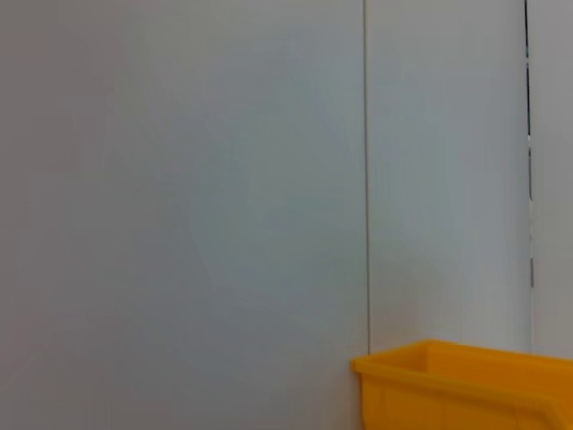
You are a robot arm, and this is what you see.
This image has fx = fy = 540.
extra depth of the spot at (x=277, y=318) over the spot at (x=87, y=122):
0.108 m
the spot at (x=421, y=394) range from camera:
0.476 m
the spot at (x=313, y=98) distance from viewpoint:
0.506 m
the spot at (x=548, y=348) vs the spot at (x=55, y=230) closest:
the spot at (x=55, y=230)
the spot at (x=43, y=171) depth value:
0.338 m
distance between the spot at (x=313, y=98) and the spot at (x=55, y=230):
0.265 m
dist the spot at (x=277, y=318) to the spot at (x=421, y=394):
0.142 m
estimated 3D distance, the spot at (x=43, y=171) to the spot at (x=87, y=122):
0.044 m
